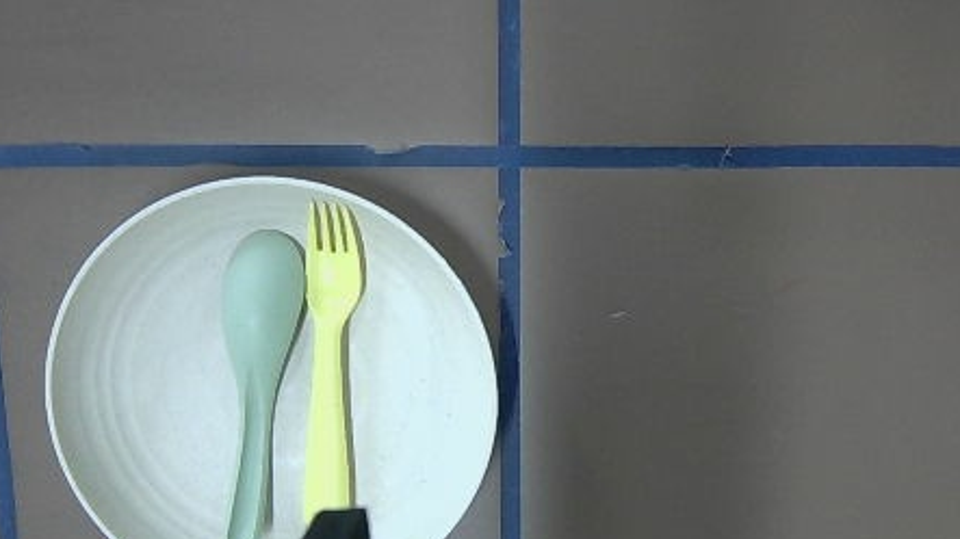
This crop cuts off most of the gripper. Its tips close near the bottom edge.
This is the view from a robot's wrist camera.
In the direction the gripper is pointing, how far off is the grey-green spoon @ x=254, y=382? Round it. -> 29 cm.
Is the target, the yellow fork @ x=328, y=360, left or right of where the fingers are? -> Left.
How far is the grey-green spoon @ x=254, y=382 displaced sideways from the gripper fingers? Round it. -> Left by 17 cm.
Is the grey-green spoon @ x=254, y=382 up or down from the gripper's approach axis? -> Down.
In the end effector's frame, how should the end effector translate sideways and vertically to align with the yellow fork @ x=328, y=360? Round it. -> Left by 14 cm, then down by 5 cm.
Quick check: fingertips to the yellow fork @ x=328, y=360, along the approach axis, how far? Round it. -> 29 cm.
